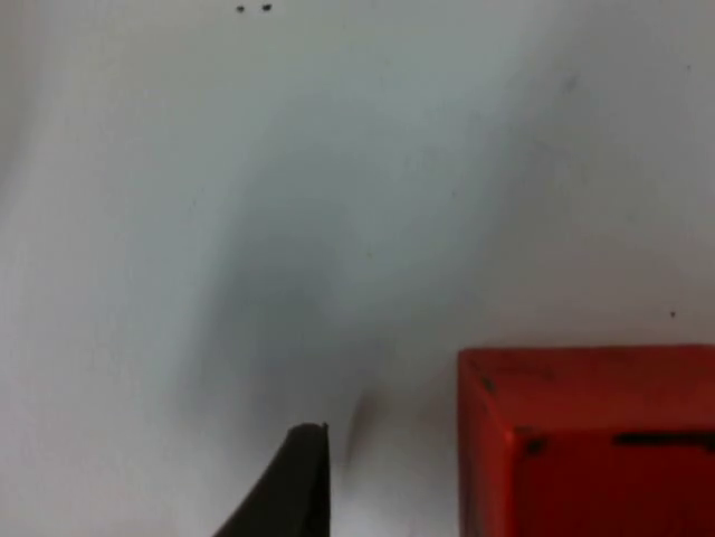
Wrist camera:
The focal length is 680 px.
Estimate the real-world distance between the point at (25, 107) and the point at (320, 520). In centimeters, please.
9.2

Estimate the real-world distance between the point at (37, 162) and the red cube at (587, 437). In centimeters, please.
10.7

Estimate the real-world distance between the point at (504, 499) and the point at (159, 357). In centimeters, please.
7.5

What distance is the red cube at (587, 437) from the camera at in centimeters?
8.2

